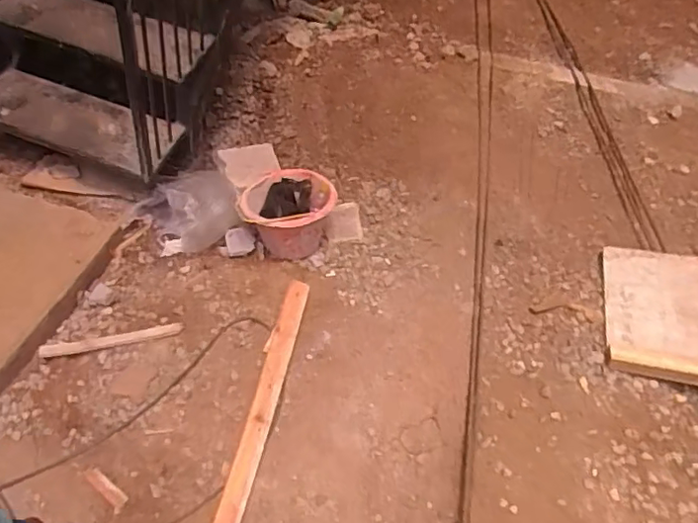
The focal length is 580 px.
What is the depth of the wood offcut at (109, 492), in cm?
134.4
